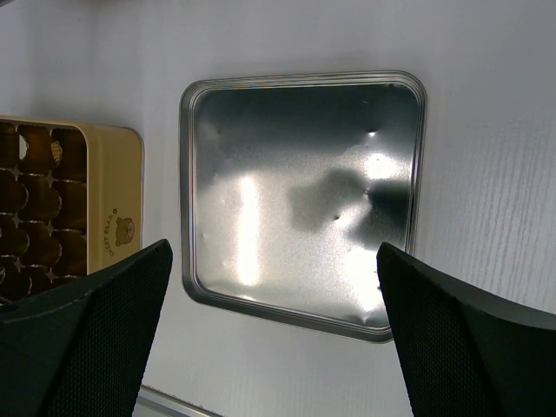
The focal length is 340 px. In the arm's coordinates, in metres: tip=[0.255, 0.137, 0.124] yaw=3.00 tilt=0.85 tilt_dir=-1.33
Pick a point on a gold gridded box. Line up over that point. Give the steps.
Gold gridded box: pixel (72, 175)
Spot straight below the gripper: (334, 218)
Gap right in the picture ≈ -0.210 m
Gap up in the picture ≈ 0.031 m
Picture right, in the arm's axes = (cos(yaw), sin(yaw)) = (cos(3.00), sin(3.00)) = (-0.990, 0.141)
Picture up, in the arm's axes = (-sin(yaw), cos(yaw)) = (-0.141, -0.990)
Move = gap right * picture right + gap up * picture up = -0.210 * (-0.990, 0.141) + 0.031 * (-0.141, -0.990) = (0.204, -0.060) m
New position = tip + move = (0.255, 0.137) + (0.204, -0.060) = (0.459, 0.077) m
Length of the move = sqrt(0.204^2 + (-0.060)^2) = 0.213 m
Lined up already (within 0.02 m)? 0.213 >= 0.02, so no
